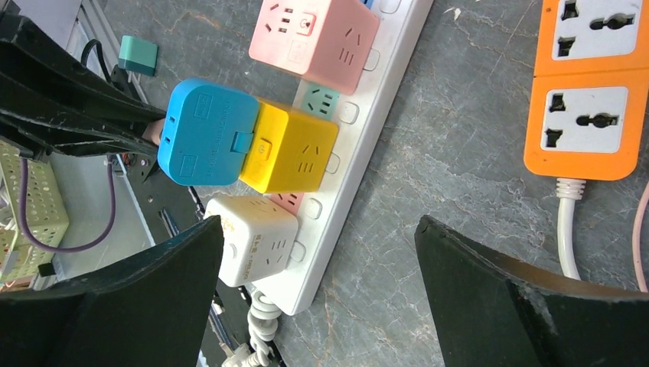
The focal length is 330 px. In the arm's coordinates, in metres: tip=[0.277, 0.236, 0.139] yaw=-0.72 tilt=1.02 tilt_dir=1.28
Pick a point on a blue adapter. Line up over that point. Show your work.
Blue adapter: pixel (206, 139)
Where the gripper would land: (415, 207)
Offset right in the image ≈ -0.088 m
Offset up in the image ≈ 0.045 m
Image right, in the arm's axes = (cos(yaw), sin(yaw)) = (cos(-0.72), sin(-0.72)) = (0.752, -0.659)
Image up, in the arm's axes = (-sin(yaw), cos(yaw)) = (0.659, 0.752)
Move = offset right × image right + offset up × image up = -0.088 × (0.752, -0.659) + 0.045 × (0.659, 0.752) = (-0.037, 0.092) m
Goal = tip + move = (0.277, 0.236) + (-0.037, 0.092) = (0.240, 0.328) m
Length of the move = √((-0.037)² + 0.092²) = 0.099 m
Lined up to begin with (within 0.02 m)? 0.099 ≥ 0.02, so no
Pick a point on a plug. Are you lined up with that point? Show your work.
Plug: pixel (314, 36)
Where the gripper would land: (415, 207)
Offset right in the image ≈ -0.034 m
Offset up in the image ≈ 0.109 m
Image right, in the arm's axes = (cos(yaw), sin(yaw)) = (cos(-0.72), sin(-0.72)) = (0.752, -0.659)
Image up, in the arm's axes = (-sin(yaw), cos(yaw)) = (0.659, 0.752)
Move = offset right × image right + offset up × image up = -0.034 × (0.752, -0.659) + 0.109 × (0.659, 0.752) = (0.046, 0.104) m
Goal = tip + move = (0.277, 0.236) + (0.046, 0.104) = (0.323, 0.340) m
Length of the move = √(0.046² + 0.104²) = 0.114 m
Lined up (within 0.02 m)? 0.114 ≥ 0.02, so no
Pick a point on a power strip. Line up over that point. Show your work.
Power strip: pixel (289, 287)
Where the gripper would land: (415, 207)
Offset right in the image ≈ -0.101 m
Offset up in the image ≈ -0.073 m
Image right, in the arm's axes = (cos(yaw), sin(yaw)) = (cos(-0.72), sin(-0.72)) = (0.752, -0.659)
Image up, in the arm's axes = (-sin(yaw), cos(yaw)) = (0.659, 0.752)
Move = offset right × image right + offset up × image up = -0.101 × (0.752, -0.659) + (-0.073) × (0.659, 0.752) = (-0.124, 0.012) m
Goal = tip + move = (0.277, 0.236) + (-0.124, 0.012) = (0.153, 0.248) m
Length of the move = √((-0.124)² + 0.012²) = 0.125 m
Lined up to begin with (within 0.02 m)? 0.125 ≥ 0.02, so no
